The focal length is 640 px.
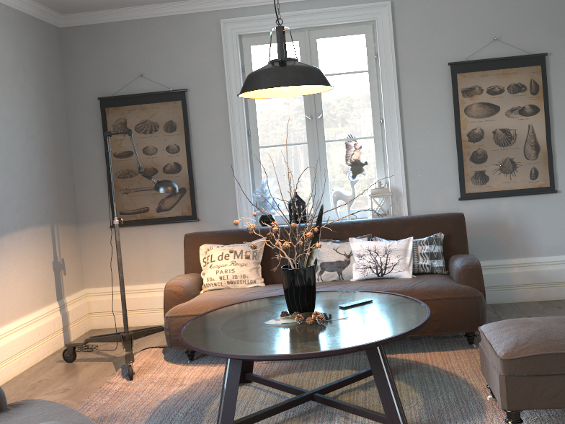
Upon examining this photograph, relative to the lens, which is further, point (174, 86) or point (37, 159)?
point (174, 86)

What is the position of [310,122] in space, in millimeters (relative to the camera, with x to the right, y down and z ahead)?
(243, -764, 5406)

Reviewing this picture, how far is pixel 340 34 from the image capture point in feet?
17.4

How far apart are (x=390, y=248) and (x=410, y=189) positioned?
1.00 m

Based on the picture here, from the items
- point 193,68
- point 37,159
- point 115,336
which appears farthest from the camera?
point 193,68

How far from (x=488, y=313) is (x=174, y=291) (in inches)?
95.4

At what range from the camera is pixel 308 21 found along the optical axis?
528 cm

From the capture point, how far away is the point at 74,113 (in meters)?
5.63

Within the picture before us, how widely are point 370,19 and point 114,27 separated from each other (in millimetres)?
2195

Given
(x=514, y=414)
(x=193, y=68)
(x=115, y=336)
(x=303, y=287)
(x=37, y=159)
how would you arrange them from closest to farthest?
1. (x=514, y=414)
2. (x=303, y=287)
3. (x=115, y=336)
4. (x=37, y=159)
5. (x=193, y=68)

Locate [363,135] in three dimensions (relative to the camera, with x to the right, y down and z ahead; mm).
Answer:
(686, -650, 5362)

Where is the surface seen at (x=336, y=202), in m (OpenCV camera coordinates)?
(0.44, -0.08, 5.22)

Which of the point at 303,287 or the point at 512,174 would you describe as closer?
the point at 303,287

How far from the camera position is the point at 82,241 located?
571cm

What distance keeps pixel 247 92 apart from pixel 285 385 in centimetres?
160

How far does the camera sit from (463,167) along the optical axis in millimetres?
5205

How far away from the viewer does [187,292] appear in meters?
4.47

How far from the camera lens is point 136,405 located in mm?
3611

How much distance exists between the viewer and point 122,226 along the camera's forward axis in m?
5.61

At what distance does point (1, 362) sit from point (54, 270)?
1.00 meters

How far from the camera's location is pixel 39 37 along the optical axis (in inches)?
206

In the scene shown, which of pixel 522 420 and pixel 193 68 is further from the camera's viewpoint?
pixel 193 68

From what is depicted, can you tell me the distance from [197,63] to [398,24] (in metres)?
1.73
